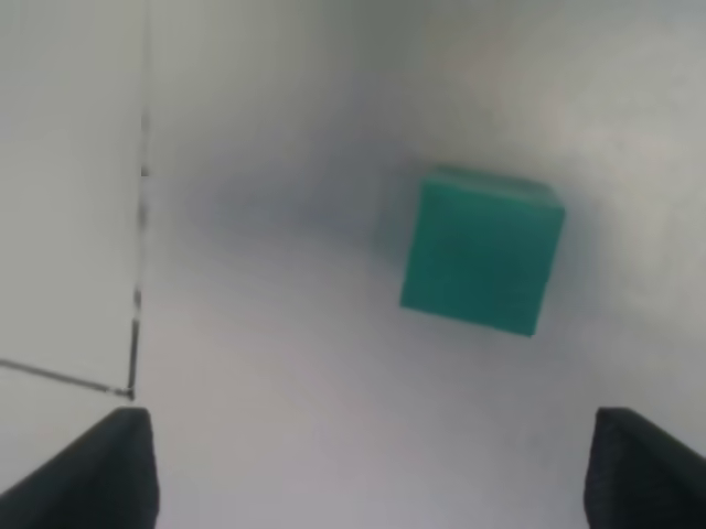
Input: Lateral shift needed to align the end effector with the green cube at (482, 251)?
Output: right: 3.2cm
Input: Estimate how much forward motion is left before the fingertips draw level with the green cube at (482, 251).
Output: roughly 7.5cm
